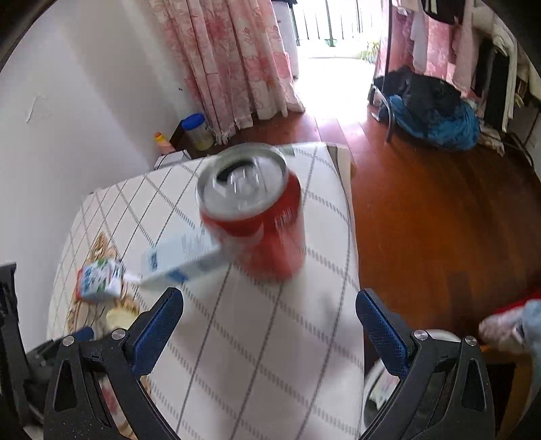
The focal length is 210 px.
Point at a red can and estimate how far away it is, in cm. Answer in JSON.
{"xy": [249, 193], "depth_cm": 9.8}
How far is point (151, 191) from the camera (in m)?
0.289
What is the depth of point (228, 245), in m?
0.110
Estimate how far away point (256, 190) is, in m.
0.099
